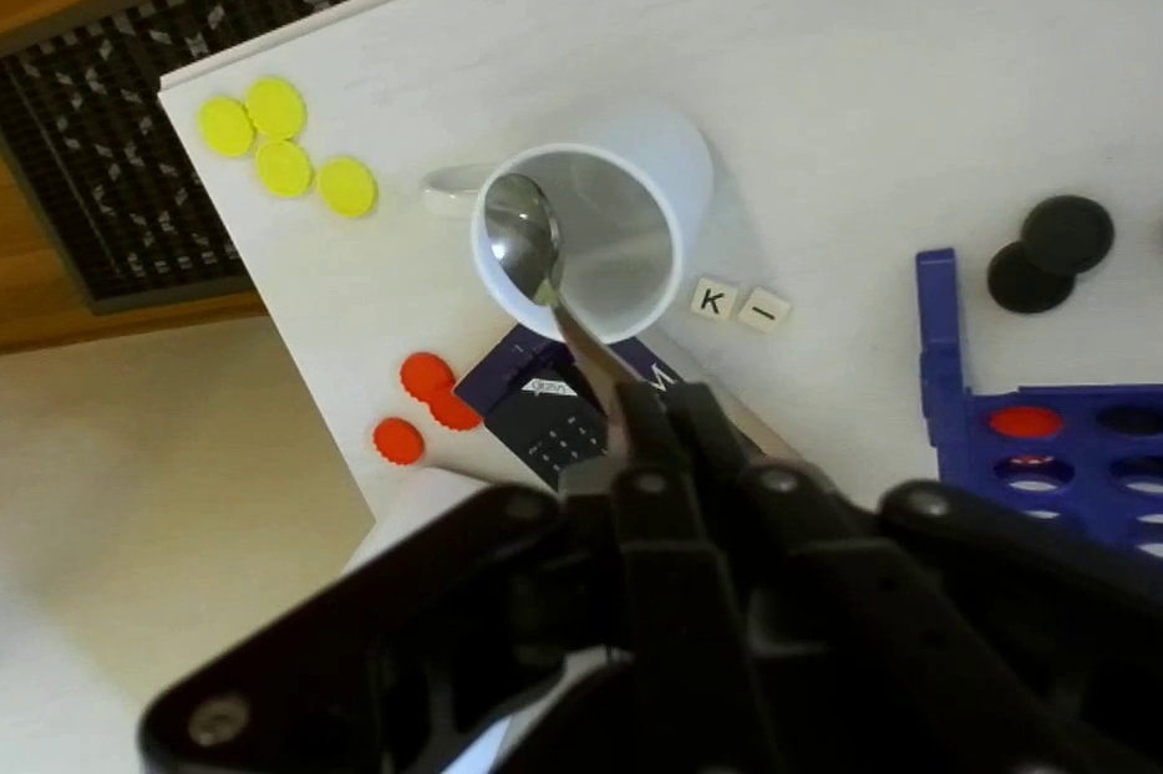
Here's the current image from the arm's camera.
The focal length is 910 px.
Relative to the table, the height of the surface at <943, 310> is 0.6 inches.
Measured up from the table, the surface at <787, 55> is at 0.0 inches.
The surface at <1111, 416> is 2.3 inches above the table.
